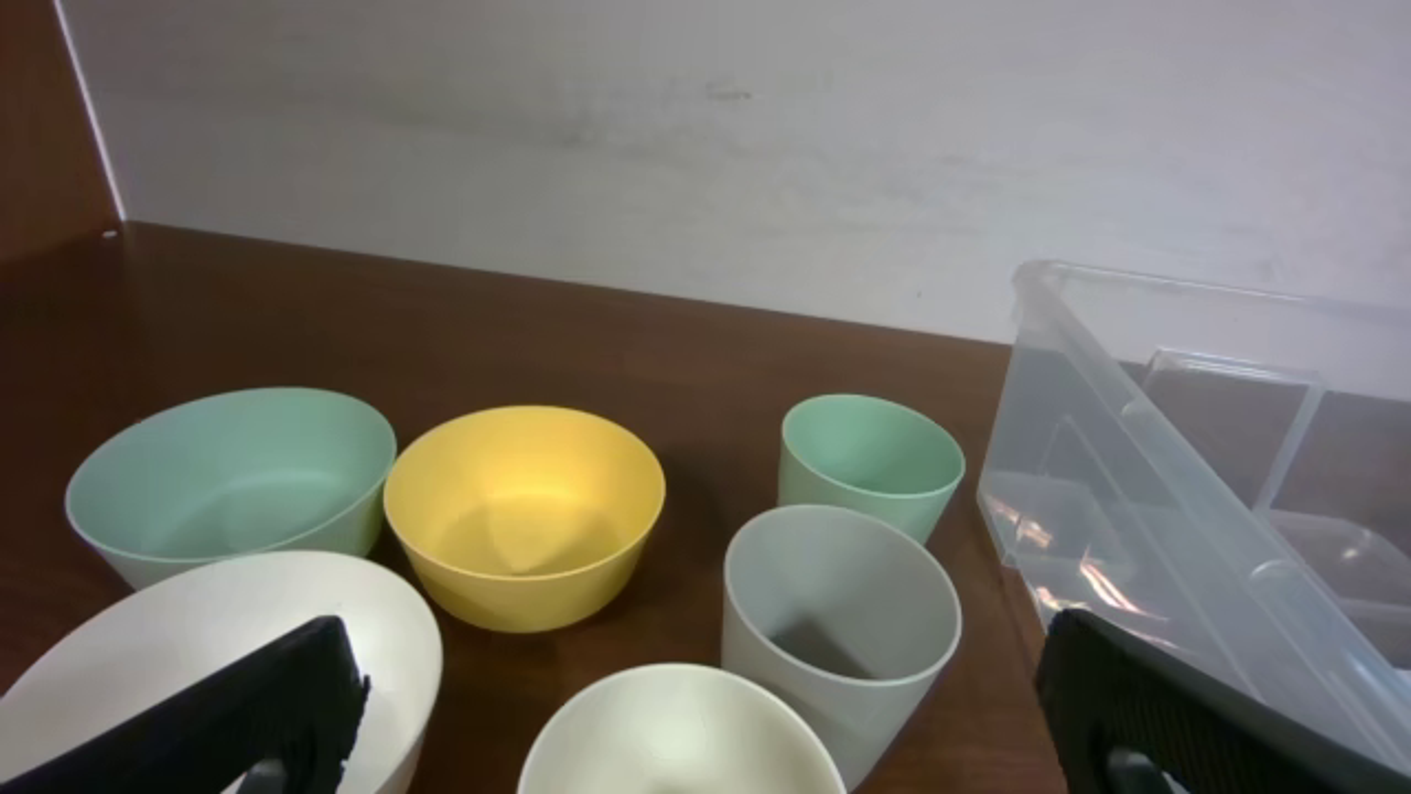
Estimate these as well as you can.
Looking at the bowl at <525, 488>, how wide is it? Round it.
approximately 12 centimeters
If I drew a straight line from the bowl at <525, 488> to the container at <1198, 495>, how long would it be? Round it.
approximately 29 centimeters
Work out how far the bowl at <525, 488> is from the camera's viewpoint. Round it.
approximately 37 centimeters
